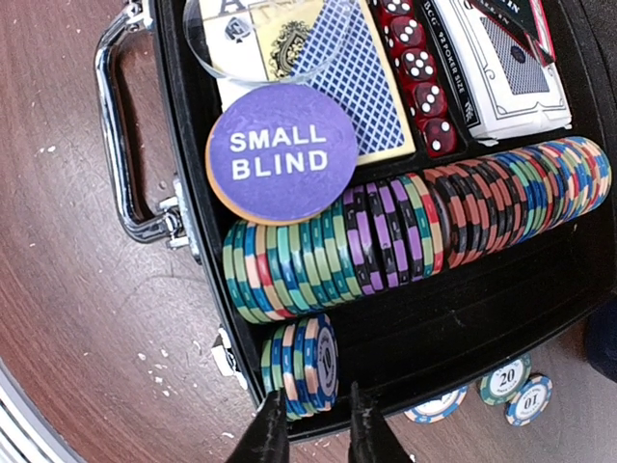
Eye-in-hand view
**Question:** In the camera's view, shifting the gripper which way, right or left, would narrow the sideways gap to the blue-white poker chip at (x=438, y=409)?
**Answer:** right

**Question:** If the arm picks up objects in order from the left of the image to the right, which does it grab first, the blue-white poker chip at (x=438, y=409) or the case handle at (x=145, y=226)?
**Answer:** the case handle

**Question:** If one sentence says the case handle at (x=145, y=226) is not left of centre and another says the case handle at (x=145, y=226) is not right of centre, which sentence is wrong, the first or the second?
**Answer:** the first

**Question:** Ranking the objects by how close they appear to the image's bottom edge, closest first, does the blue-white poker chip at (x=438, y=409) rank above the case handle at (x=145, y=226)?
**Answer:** yes

